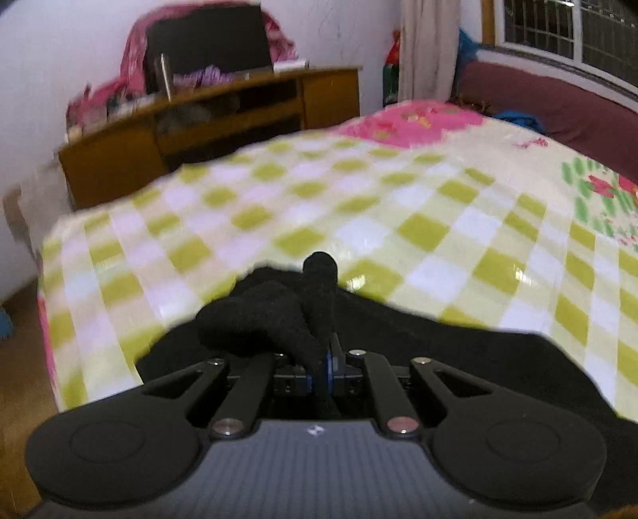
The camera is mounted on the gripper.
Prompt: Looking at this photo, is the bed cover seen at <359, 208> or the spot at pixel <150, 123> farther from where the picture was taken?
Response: the spot at pixel <150, 123>

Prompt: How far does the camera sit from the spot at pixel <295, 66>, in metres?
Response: 1.216 metres

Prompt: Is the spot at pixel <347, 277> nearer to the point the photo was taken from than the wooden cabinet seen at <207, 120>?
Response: yes

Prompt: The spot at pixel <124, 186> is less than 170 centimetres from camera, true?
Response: yes

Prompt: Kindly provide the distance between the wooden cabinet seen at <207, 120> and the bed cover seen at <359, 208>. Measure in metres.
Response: 0.865 metres

